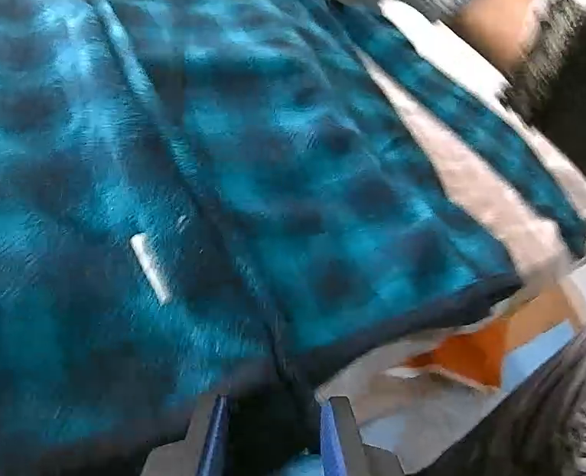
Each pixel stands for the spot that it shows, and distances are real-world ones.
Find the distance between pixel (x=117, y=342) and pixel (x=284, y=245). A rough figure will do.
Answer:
119 mm.
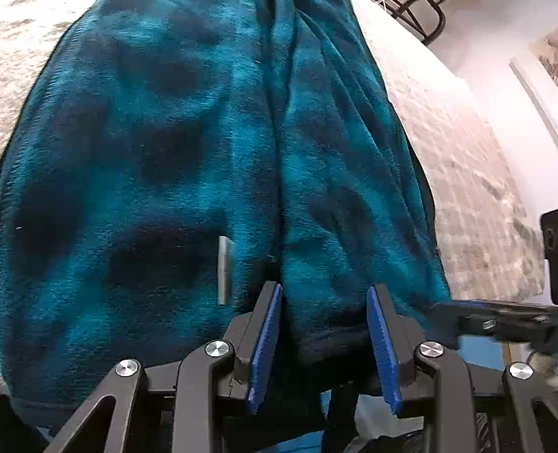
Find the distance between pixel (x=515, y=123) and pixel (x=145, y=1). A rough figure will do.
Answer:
1364 mm.
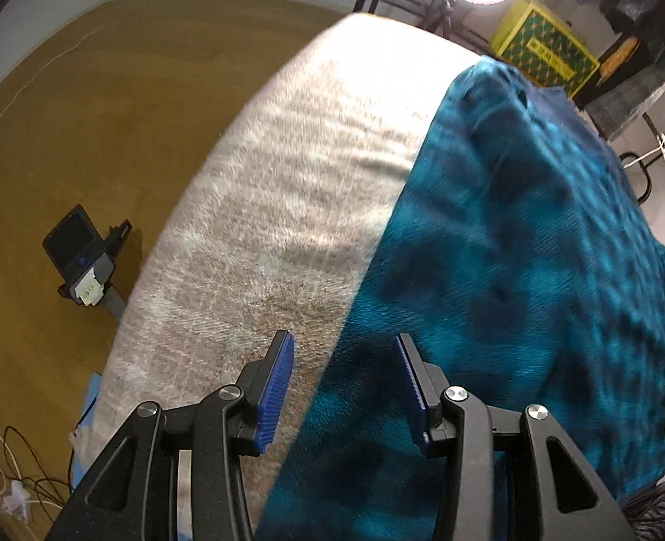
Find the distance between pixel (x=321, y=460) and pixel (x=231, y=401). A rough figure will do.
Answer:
65 mm.
